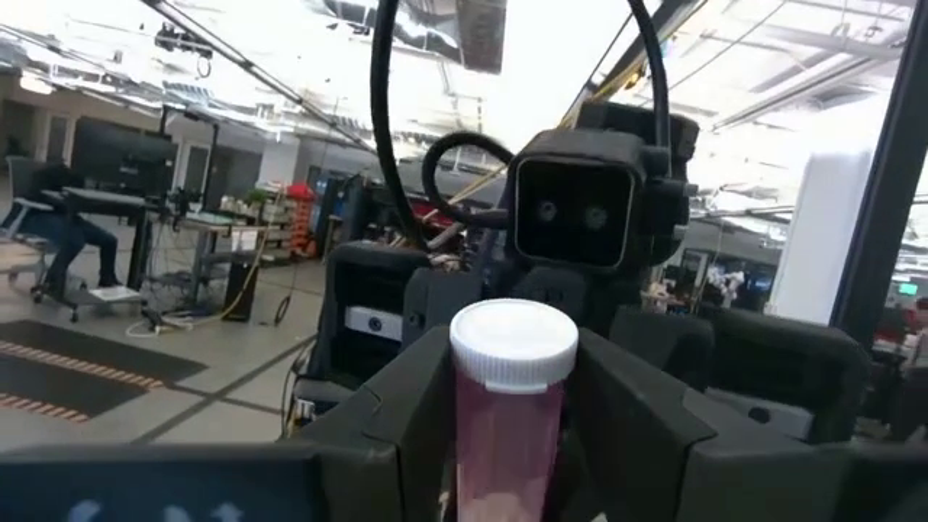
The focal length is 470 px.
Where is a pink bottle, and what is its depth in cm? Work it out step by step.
Location: (514, 334)
Edges: (457, 410), (560, 410)
Apparent size = 560 - 457 = 103 px
Actual size ≈ 2.1 cm
Distance = focal length × actual size / apparent size = 470 × 2.1 / 103 = 9.6 cm
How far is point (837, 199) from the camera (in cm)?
346.5
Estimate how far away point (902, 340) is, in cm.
454.6
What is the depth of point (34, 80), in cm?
445.6
